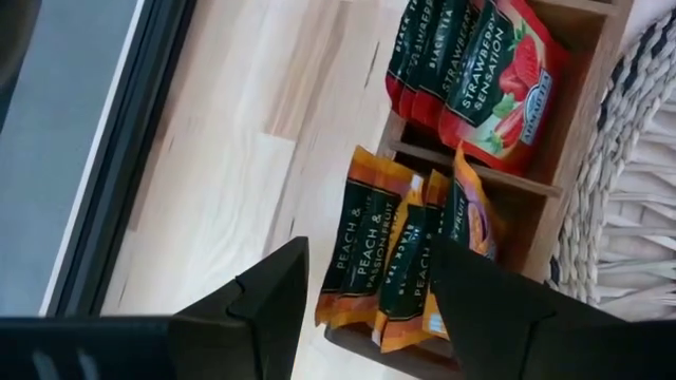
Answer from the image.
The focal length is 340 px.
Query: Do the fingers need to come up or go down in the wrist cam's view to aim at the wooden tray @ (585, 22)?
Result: up
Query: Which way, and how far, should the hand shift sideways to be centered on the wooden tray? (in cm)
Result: 9.4 to the right
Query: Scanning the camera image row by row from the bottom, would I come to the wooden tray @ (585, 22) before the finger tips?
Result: no
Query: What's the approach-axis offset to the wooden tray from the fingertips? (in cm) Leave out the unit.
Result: 6.4
